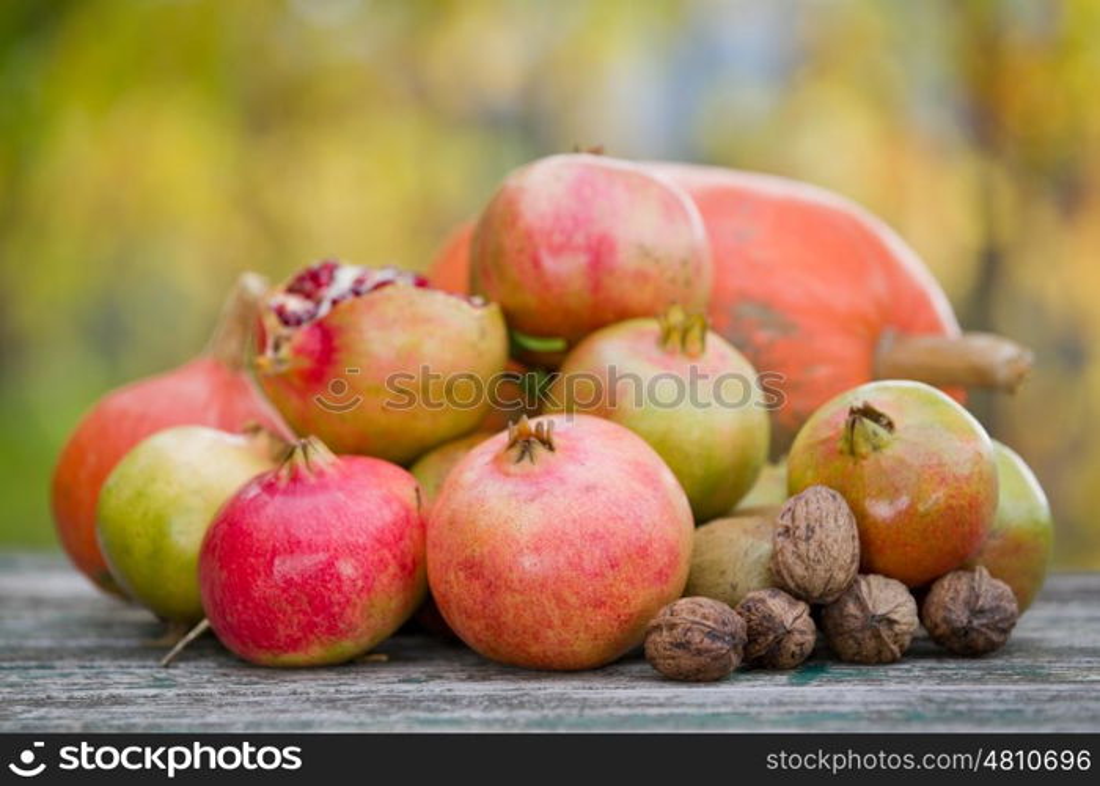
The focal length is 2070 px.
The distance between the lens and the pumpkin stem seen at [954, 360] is 84.9 centimeters.
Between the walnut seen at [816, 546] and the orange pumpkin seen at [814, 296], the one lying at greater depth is the orange pumpkin.
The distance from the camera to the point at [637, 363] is 72.8 centimeters.
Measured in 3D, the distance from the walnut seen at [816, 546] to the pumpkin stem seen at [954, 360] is 21.4 centimeters.
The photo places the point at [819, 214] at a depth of 94.7 centimeters.
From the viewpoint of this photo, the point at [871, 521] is 67.4 centimeters away.
